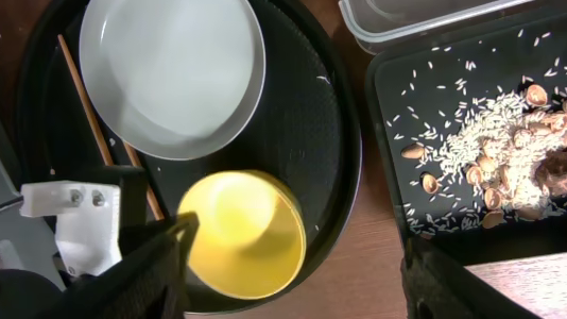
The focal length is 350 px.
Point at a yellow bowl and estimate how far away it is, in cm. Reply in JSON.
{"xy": [246, 254], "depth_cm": 33.7}
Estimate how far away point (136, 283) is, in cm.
7.1
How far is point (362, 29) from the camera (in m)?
0.293
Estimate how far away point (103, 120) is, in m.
0.364
